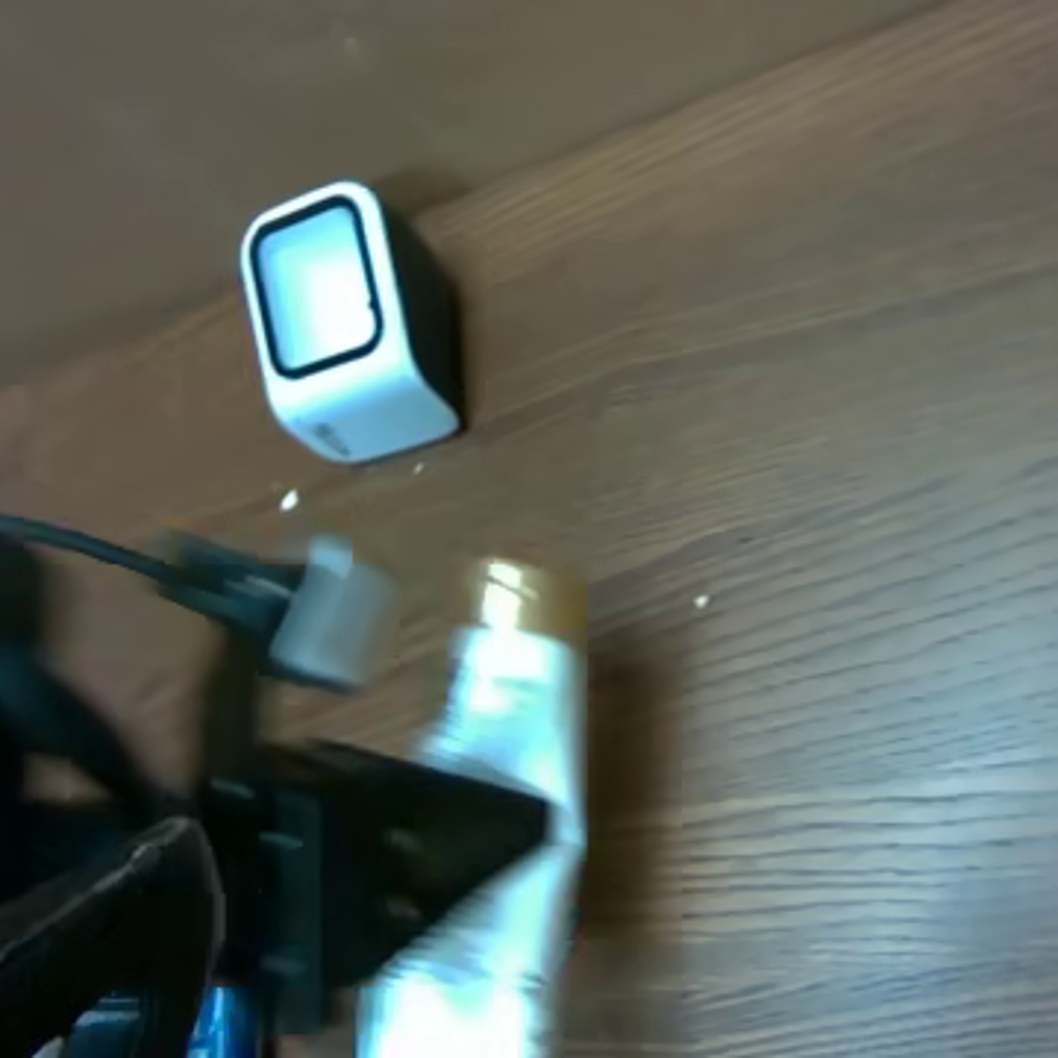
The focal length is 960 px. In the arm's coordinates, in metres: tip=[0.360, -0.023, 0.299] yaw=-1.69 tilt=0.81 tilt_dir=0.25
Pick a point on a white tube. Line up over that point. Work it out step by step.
White tube: at (462, 997)
Spot straight below the gripper: (956, 849)
Gap right in the picture ≈ -0.182 m
Gap up in the picture ≈ -0.056 m
Picture right, in the arm's axes = (cos(yaw), sin(yaw)) = (cos(-1.69), sin(-1.69)) = (-0.119, -0.993)
Picture up, in the arm's axes = (-sin(yaw), cos(yaw)) = (0.993, -0.119)
Move = gap right * picture right + gap up * picture up = -0.182 * (-0.119, -0.993) + (-0.056) * (0.993, -0.119) = (-0.034, 0.187) m
Goal = tip + move = (0.360, -0.023) + (-0.034, 0.187) = (0.326, 0.164) m
Length of the move = sqrt((-0.034)^2 + 0.187^2) = 0.190 m
Lined up to begin with (within 0.02 m)? 0.190 >= 0.02, so no
